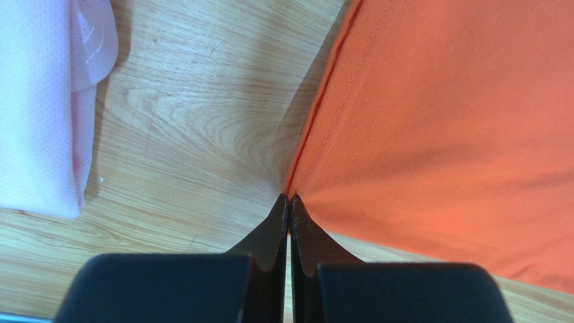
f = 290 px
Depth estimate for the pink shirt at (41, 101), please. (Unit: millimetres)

99 millimetres

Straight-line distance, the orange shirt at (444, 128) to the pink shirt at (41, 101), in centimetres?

18 centimetres

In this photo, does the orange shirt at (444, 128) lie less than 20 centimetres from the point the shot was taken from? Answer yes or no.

yes

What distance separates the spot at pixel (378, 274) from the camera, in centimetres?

3 centimetres

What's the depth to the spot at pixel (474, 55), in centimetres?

14 centimetres

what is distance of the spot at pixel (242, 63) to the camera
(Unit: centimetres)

13 centimetres

